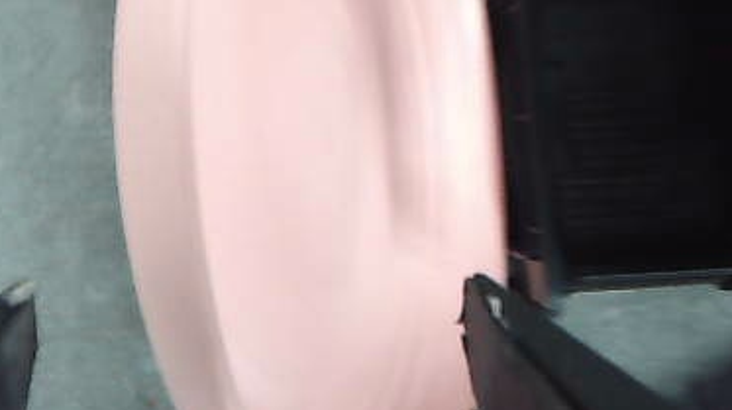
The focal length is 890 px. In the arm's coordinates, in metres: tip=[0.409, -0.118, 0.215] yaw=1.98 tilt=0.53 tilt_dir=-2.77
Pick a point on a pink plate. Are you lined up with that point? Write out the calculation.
Pink plate: pixel (309, 140)
Spot straight below the gripper: (250, 281)
Gap right in the image ≈ 0.016 m
Gap up in the image ≈ 0.037 m
Image right, in the arm's axes = (cos(yaw), sin(yaw)) = (cos(1.98), sin(1.98)) = (-0.398, 0.917)
Image up, in the arm's axes = (-sin(yaw), cos(yaw)) = (-0.917, -0.398)
Move = gap right × image right + gap up × image up = 0.016 × (-0.398, 0.917) + 0.037 × (-0.917, -0.398) = (-0.040, 0.000) m
Target = tip + move = (0.409, -0.118) + (-0.040, 0.000) = (0.369, -0.118) m
Length of the move = √((-0.040)² + 0.000²) = 0.040 m
Lined up (within 0.02 m)? 0.040 ≥ 0.02, so no
